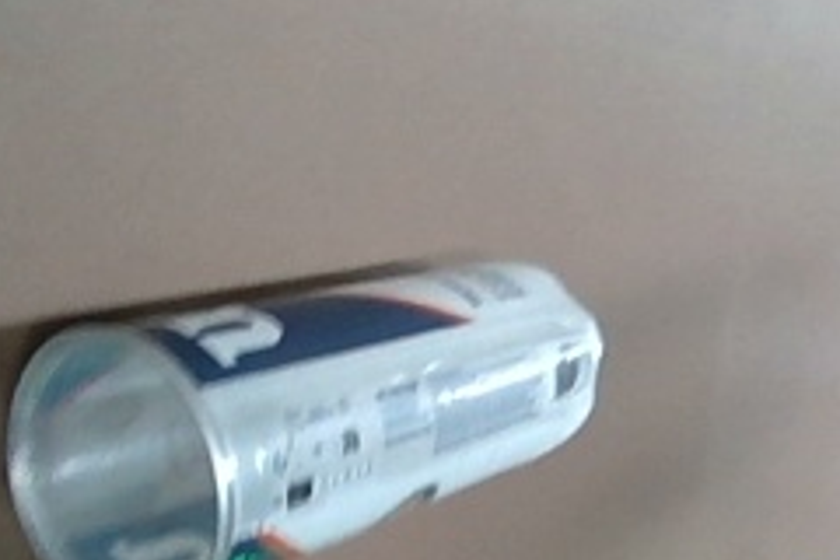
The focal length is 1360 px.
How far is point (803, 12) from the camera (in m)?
0.778
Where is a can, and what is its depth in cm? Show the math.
Location: (309, 428)
Endpoints: (274, 291), (337, 542)
Apparent size = √((337 - 274)² + (542 - 291)²) = 259 px
Physical size ≈ 7.5 cm
Depth = focal length × physical size / apparent size = 1360 × 7.5 / 259 = 39.4 cm
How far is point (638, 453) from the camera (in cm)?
72.3
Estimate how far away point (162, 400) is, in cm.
34.2
